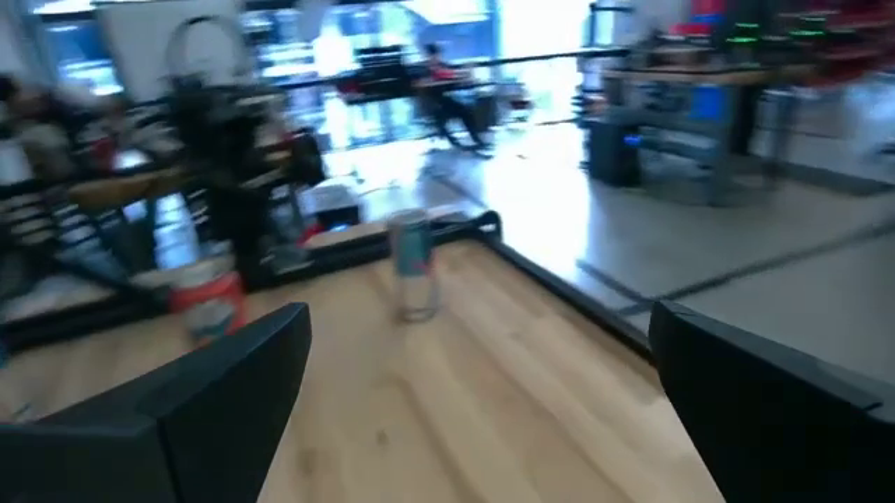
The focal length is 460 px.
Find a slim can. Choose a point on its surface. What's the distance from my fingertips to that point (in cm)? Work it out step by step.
Where the fingertips would meet: at (486, 329), depth: about 10.9 cm
Slim can: at (409, 222), depth: about 54.9 cm
Forward = object depth - fingertip depth = 54.9 - 10.9 = 44.0 cm
Right of the fingertips: about -5.1 cm
Down from the fingertips: about -5.3 cm
Total distance = sqrt(forward^2 + right^2 + down^2) = sqrt(44.0^2 + (-5.1)^2 + (-5.3)^2) = 44.6 cm
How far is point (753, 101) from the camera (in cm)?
371.1
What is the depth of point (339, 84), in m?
4.584
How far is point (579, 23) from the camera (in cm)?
489.4
